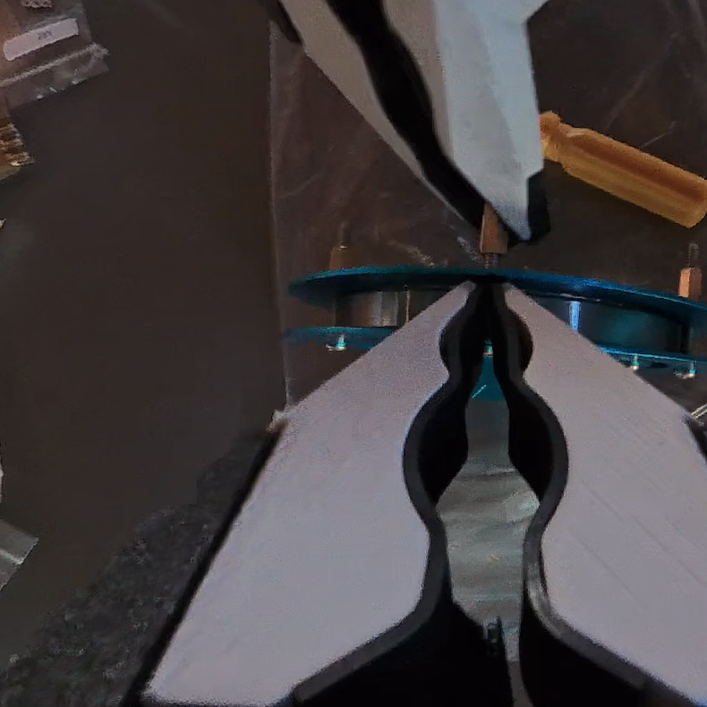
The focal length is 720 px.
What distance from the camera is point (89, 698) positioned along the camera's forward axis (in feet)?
0.228

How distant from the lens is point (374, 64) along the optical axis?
151mm

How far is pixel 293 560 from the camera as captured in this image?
79 millimetres

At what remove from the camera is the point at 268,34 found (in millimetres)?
298

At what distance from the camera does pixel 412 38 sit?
0.135 m

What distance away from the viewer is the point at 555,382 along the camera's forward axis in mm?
101
